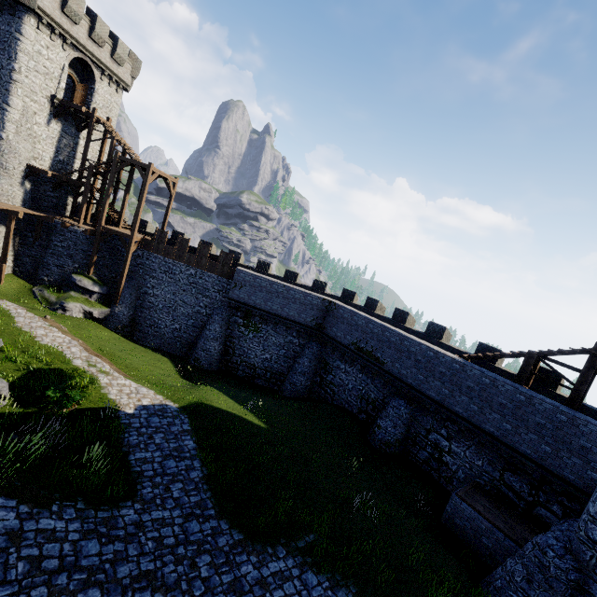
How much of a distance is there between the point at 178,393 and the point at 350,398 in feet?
37.9

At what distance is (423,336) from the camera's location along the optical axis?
21609mm

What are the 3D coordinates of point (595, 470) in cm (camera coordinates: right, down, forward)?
(1152, 668, 1158)

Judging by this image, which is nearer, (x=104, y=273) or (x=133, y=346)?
(x=133, y=346)

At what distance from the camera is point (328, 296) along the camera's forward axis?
2789 cm

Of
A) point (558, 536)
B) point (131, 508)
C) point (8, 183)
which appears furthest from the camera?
point (8, 183)

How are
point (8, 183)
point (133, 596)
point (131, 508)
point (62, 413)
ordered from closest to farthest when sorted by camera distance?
point (133, 596), point (131, 508), point (62, 413), point (8, 183)

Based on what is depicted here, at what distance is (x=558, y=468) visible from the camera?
12.4 meters

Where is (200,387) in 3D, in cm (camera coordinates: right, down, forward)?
(-632, 572, 1917)

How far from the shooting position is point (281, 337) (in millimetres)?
25031

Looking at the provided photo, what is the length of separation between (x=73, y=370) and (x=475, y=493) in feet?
66.0

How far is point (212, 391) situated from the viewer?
62.0 feet

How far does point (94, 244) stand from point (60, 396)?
16238 mm

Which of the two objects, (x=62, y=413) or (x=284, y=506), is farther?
(x=62, y=413)

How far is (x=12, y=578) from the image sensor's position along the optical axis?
6262 millimetres

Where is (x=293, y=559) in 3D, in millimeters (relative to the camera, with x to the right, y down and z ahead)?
(-163, 8264, 9461)

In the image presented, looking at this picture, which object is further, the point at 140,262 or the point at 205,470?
the point at 140,262

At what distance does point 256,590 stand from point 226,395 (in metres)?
11.5

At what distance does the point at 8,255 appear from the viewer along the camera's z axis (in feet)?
79.7

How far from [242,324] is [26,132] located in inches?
889

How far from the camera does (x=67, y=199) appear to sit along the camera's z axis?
2870 cm

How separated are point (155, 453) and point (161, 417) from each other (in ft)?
7.75

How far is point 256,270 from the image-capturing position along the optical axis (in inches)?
1115
